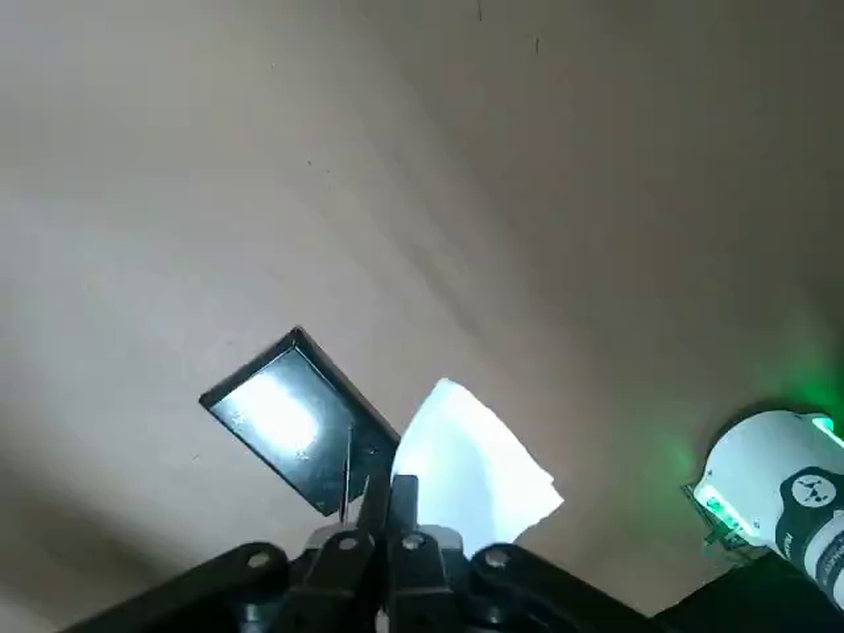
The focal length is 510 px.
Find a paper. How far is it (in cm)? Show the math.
Position in the image: (484, 488)
Edges: (413, 418), (517, 536)
Span in the image = sqrt((517 - 413)**2 + (536 - 418)**2) = 157 px
Actual span ~ 5.4 cm
Depth = focal length * actual span / span in the image = 510 * 5.4 / 157 = 17.5 cm
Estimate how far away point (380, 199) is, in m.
0.476
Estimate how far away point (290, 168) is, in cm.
45.6
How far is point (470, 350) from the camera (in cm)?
55.0
